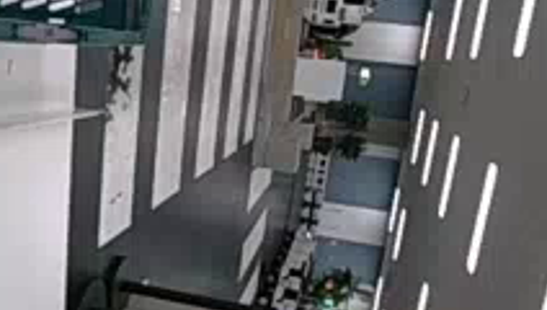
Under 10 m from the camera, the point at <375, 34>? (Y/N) N
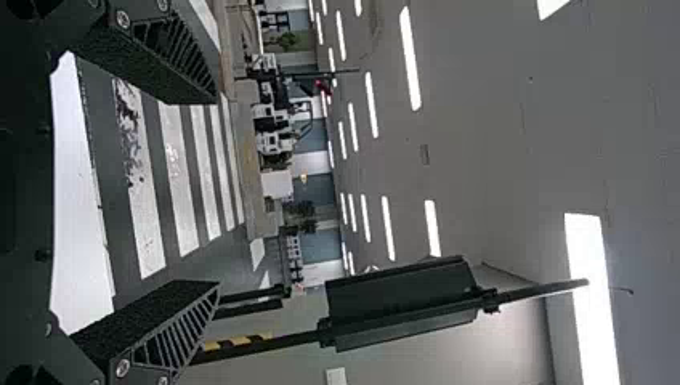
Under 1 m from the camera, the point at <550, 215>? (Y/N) N
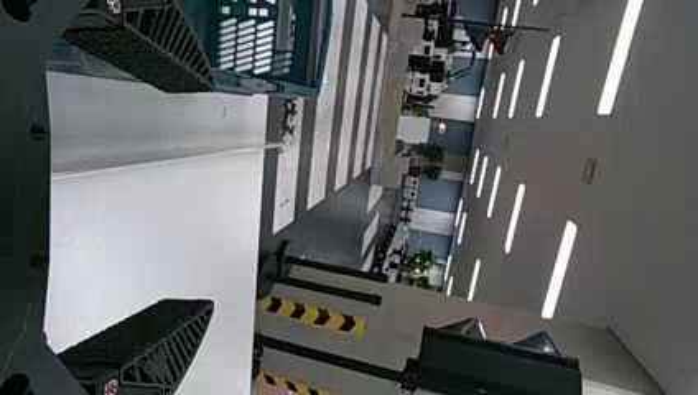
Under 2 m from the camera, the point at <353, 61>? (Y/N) N
